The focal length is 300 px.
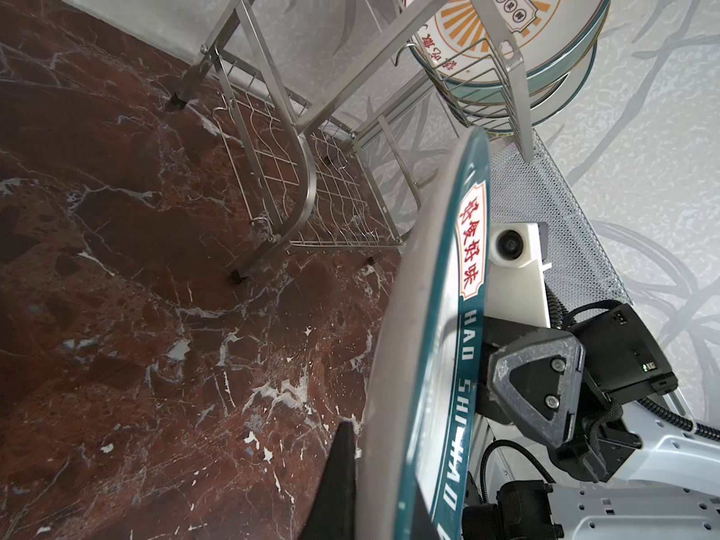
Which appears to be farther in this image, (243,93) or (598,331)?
(243,93)

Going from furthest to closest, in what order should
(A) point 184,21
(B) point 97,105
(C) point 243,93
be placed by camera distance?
(C) point 243,93, (A) point 184,21, (B) point 97,105

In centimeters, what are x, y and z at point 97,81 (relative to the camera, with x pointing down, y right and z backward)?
(-18.3, -27.0, -32.8)

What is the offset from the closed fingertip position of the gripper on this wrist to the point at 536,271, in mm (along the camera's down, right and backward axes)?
(-49, 119, -111)

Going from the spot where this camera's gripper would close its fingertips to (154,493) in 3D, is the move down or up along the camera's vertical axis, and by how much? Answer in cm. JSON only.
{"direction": "down", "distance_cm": 9.9}

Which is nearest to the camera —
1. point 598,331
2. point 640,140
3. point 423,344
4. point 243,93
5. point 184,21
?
point 423,344

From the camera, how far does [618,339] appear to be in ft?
0.753

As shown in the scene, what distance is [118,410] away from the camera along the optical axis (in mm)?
230

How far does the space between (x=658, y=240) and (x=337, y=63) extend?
71.5cm

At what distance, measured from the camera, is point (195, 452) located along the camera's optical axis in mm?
255

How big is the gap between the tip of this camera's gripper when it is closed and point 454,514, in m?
0.082

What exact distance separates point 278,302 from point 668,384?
38.6 cm

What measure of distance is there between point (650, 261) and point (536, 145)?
1.027ft

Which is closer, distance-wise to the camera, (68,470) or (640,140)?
(68,470)

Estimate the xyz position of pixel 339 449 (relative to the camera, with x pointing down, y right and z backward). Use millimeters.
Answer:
(45, -5, -82)

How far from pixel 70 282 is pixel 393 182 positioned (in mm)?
706

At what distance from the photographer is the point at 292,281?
426 millimetres

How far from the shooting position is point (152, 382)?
253mm

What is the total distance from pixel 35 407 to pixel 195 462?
0.108m

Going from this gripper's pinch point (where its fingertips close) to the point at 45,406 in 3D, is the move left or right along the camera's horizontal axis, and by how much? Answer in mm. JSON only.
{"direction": "left", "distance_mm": 205}

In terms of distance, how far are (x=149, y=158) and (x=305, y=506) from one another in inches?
14.68

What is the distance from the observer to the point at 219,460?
0.870 ft

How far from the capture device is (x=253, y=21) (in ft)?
1.036

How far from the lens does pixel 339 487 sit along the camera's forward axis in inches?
2.72

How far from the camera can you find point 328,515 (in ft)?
0.205

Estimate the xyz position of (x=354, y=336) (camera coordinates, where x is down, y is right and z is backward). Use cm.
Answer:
(9.9, -0.7, -48.1)

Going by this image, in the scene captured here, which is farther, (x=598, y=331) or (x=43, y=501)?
(x=598, y=331)
